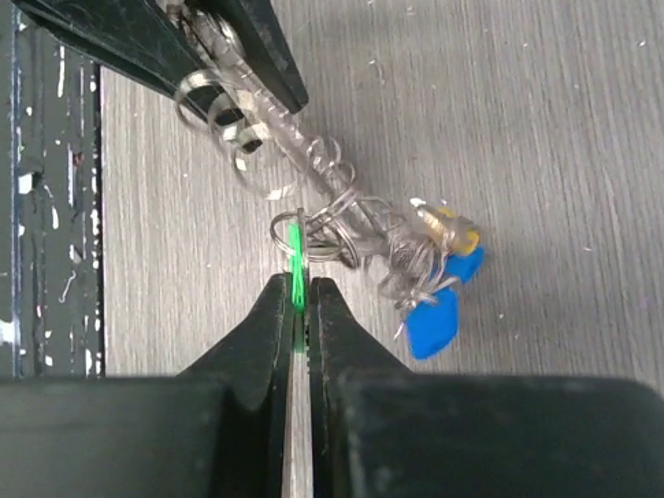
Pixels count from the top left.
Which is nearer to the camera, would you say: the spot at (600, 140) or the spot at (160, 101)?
The spot at (600, 140).
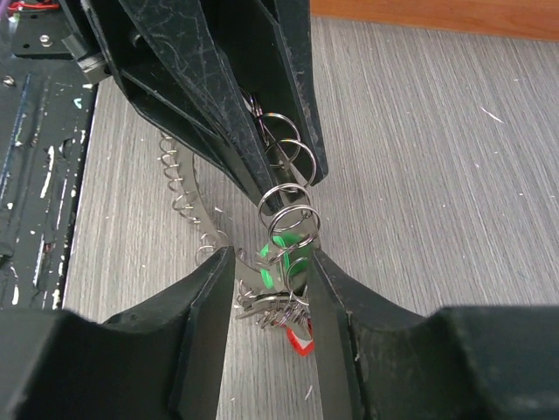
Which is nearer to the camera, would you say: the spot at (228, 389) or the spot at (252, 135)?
The spot at (252, 135).
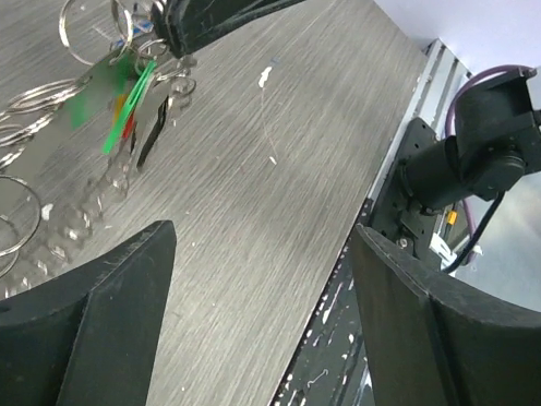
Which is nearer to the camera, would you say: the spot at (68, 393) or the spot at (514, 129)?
The spot at (68, 393).
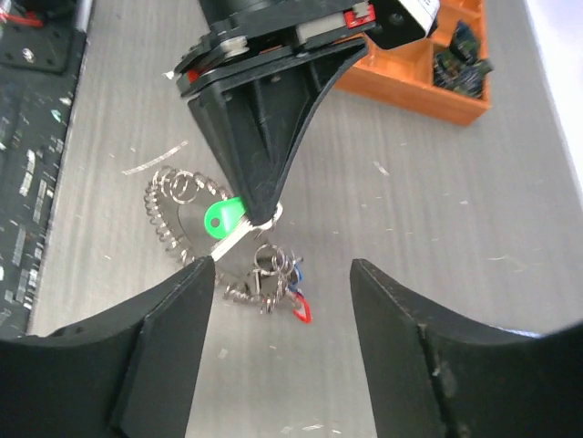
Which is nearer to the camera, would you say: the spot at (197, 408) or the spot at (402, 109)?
The spot at (197, 408).
